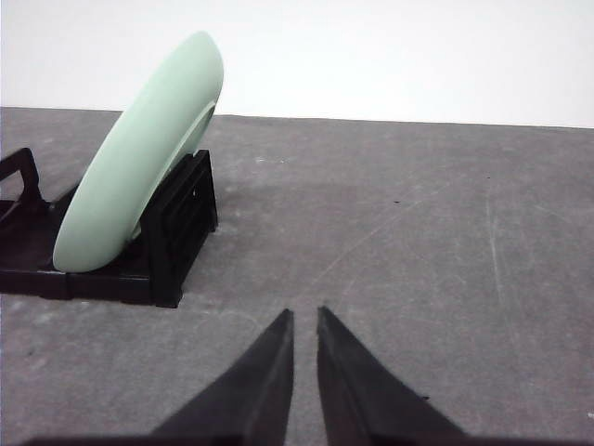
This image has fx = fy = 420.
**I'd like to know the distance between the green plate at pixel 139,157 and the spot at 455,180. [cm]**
Around 38.4 centimeters

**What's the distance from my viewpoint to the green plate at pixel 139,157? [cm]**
Around 23.2 centimeters

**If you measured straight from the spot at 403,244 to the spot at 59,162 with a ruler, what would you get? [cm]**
Around 44.0 centimeters

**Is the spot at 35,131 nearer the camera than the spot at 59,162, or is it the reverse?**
The spot at 59,162

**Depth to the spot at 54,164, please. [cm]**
Around 53.0 centimeters

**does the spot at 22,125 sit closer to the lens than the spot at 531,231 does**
Nope

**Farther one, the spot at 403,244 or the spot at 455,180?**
The spot at 455,180

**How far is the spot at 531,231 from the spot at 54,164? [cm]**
Around 55.3 centimeters

